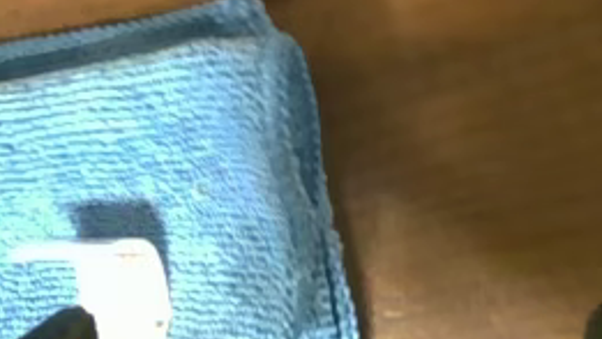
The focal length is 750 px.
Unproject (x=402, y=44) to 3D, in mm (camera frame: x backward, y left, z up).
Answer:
(-153, -21, 26)

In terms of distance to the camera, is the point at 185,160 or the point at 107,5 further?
the point at 107,5

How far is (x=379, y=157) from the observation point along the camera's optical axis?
15.4 centimetres

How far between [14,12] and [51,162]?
47 mm

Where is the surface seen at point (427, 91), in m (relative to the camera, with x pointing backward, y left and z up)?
(-0.151, -0.026, 0.016)

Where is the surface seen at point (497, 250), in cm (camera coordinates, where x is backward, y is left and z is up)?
(-14.6, -3.8, -1.5)

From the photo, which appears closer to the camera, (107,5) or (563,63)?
(563,63)

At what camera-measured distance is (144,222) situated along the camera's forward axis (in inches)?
6.08

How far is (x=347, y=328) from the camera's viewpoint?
0.15 m

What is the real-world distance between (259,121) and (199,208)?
0.071 ft

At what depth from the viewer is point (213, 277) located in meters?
0.15

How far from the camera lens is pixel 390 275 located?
152 mm

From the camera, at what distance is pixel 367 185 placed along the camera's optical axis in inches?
6.07

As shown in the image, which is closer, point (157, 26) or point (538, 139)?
point (538, 139)

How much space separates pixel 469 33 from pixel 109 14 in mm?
84

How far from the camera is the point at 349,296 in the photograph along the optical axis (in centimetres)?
15.3

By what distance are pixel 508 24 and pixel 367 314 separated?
6.5 centimetres

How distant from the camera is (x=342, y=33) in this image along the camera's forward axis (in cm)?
15.7

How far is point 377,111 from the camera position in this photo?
0.15 metres

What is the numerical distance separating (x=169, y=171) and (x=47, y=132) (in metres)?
0.03
